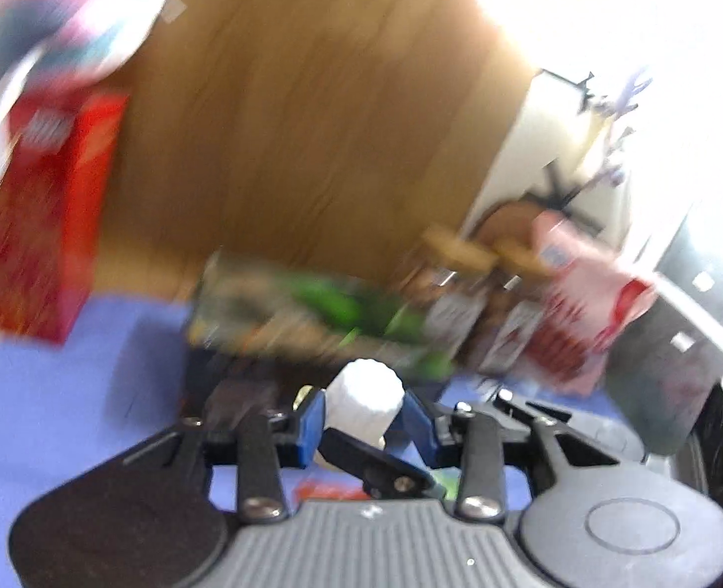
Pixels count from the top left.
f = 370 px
distance from the point at (651,150) to the dark open tin seen at (224,372) is roughly 30.8 in
In this image, the depth of the dark open tin seen at (224,372) is roughly 8.8 in.
Looking at the point at (199,72) and the pink bag seen at (586,312), the one further back is the pink bag seen at (586,312).
The point at (651,150) is more remote from the camera than the point at (235,560) by 18.4 in.
Comparing the point at (307,481) with the point at (177,448), the object at greater depth is the point at (307,481).
